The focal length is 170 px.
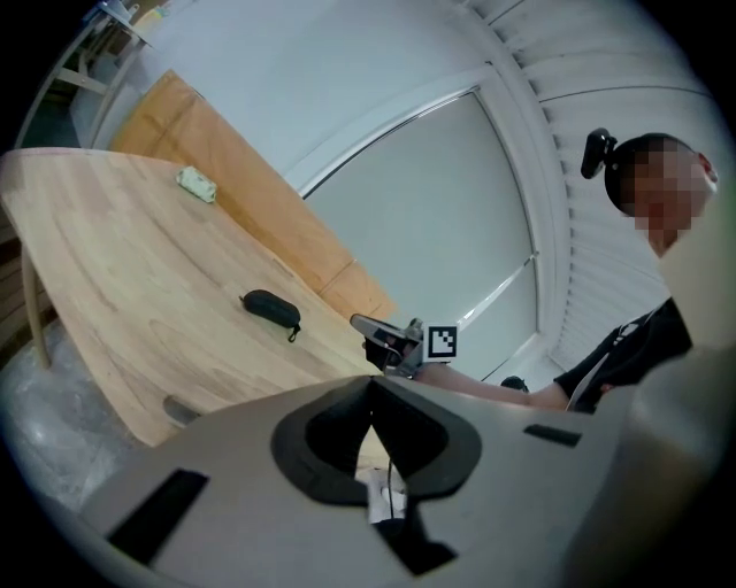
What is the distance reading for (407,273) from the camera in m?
1.251

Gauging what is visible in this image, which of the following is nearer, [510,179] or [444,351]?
[444,351]

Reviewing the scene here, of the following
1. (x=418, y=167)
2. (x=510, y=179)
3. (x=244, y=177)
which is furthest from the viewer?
(x=510, y=179)

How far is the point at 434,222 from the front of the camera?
1.131 meters

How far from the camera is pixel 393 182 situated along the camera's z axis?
0.958 metres

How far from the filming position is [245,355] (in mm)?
285

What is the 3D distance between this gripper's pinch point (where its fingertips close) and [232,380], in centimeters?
27.7

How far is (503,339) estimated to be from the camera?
2.051 metres

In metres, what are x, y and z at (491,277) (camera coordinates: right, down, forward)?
(1.210, -0.145, 1.494)

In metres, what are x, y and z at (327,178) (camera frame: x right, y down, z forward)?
(-0.236, -0.647, 0.867)

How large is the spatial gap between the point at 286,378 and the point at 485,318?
2.057 meters

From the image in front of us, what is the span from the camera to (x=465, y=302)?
1531mm

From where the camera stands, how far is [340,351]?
63.5cm

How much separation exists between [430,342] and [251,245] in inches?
27.93

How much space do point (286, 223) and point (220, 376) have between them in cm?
67.1

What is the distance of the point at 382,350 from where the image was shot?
287 mm

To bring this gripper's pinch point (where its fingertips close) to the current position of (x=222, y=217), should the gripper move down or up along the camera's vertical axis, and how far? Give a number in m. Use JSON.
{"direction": "up", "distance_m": 0.337}

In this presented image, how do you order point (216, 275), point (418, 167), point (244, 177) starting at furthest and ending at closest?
1. point (418, 167)
2. point (244, 177)
3. point (216, 275)

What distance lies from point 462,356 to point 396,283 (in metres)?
1.450

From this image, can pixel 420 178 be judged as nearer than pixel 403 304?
Yes

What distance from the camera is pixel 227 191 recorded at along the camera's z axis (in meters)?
0.557

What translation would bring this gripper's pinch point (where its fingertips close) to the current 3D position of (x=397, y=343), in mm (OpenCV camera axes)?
(40, 34, 170)

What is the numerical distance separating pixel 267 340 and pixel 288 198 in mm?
612

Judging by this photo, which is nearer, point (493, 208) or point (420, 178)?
point (420, 178)

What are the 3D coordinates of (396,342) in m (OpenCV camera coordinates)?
(0.046, 0.085, 0.280)

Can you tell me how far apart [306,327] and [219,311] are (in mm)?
291

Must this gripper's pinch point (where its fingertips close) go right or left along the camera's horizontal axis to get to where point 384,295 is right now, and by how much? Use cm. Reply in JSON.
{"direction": "right", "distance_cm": 8.7}
